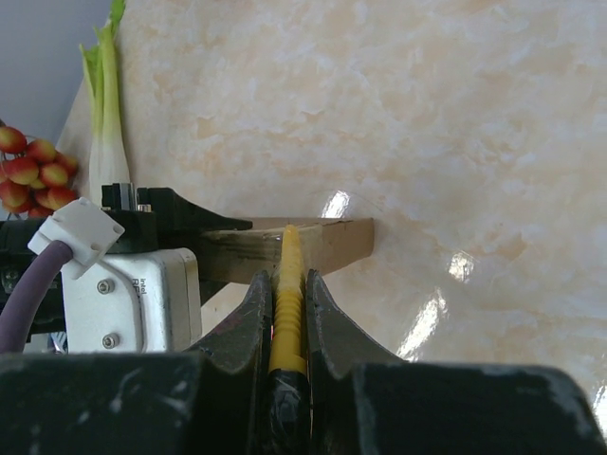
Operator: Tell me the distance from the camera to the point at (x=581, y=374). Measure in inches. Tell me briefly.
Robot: Depth: 9.4 inches.
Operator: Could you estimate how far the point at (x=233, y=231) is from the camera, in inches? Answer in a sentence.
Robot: The depth is 9.0 inches.
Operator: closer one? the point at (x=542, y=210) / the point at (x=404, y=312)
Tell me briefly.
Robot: The point at (x=542, y=210), I think.
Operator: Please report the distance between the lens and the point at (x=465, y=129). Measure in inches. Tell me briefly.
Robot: Depth: 11.6 inches.
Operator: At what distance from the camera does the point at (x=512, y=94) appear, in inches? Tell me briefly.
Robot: Maybe 11.0 inches.
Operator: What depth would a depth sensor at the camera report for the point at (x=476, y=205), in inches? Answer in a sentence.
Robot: I'd say 11.1 inches.
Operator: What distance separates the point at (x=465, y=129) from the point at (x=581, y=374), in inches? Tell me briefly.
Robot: Close to 7.5 inches.
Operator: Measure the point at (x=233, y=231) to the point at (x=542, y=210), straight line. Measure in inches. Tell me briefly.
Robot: About 8.5 inches, straight-line.
